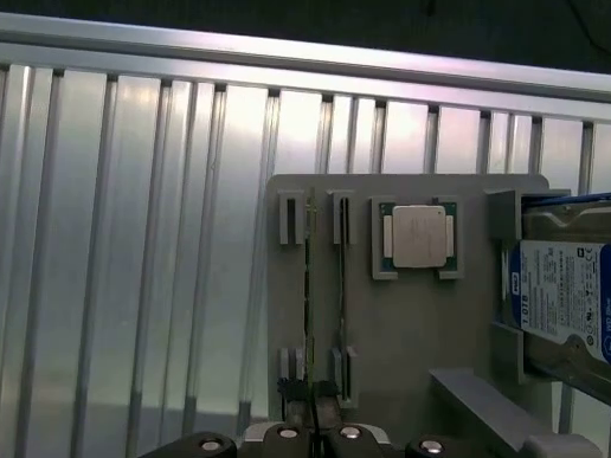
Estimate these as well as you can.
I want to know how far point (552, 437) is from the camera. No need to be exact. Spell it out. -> twenty-two centimetres
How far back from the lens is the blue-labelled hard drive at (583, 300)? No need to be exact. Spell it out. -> twenty-five centimetres
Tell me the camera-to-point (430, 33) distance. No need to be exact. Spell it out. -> one hundred twenty-four centimetres
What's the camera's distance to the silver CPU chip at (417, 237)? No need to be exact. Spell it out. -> thirty-three centimetres
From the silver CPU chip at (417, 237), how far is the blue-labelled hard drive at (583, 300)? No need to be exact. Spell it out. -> eleven centimetres
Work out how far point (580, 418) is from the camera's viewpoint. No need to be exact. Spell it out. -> thirty-six centimetres
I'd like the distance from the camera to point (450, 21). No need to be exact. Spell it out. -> one hundred twenty-five centimetres
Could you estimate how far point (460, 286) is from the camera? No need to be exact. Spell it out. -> thirty-four centimetres
